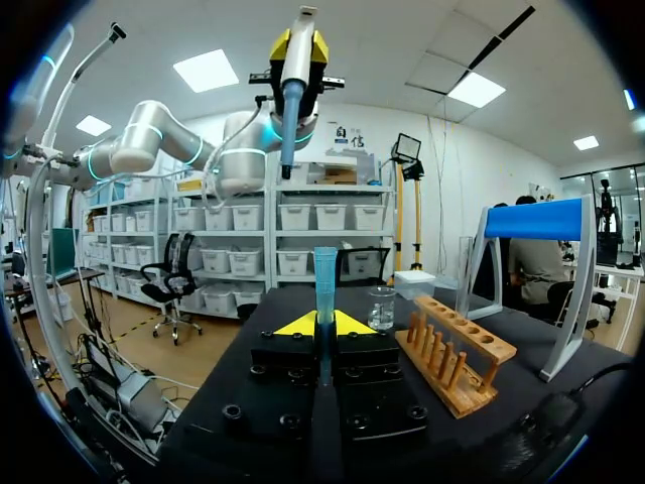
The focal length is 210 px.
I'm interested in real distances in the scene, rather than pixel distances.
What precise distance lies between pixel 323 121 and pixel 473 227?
2.525 m

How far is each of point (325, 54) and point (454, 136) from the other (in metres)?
3.260

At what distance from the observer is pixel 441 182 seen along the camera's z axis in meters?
2.498

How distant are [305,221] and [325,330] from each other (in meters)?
1.849

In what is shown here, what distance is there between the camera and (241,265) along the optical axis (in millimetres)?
1852

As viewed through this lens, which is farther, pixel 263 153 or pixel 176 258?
pixel 176 258

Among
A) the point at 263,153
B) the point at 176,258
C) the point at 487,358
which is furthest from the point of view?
the point at 176,258

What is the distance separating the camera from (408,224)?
8.094ft

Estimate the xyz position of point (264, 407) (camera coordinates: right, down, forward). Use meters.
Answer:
(-0.021, 0.057, 0.051)

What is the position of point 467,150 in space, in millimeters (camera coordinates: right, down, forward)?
(2118, -1295, 2511)

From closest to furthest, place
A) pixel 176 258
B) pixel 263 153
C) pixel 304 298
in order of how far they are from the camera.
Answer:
1. pixel 263 153
2. pixel 304 298
3. pixel 176 258

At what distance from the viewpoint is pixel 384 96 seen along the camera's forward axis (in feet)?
7.101

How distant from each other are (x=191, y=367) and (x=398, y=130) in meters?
3.332

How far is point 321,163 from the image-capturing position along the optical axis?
6.624 feet

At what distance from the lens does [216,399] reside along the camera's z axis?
7.25 inches

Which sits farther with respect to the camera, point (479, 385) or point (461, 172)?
point (461, 172)

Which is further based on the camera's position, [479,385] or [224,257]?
[224,257]

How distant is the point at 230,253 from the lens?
72.71 inches

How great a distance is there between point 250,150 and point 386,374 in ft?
1.461

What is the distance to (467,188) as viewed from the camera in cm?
251.9

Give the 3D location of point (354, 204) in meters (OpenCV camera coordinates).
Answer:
(0.312, -0.369, 2.395)

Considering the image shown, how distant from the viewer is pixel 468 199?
2.521 m

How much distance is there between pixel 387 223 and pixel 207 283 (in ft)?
7.037
